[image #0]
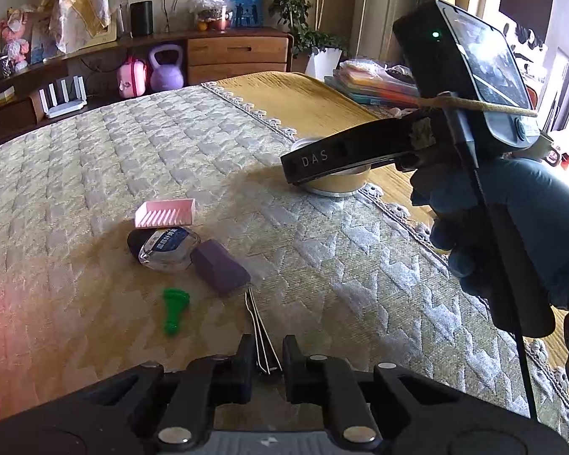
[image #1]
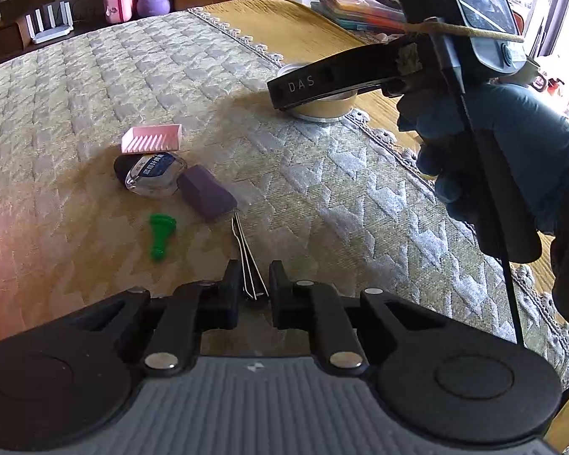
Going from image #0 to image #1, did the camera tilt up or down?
Down
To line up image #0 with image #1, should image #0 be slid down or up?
Up
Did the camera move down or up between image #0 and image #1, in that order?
Down
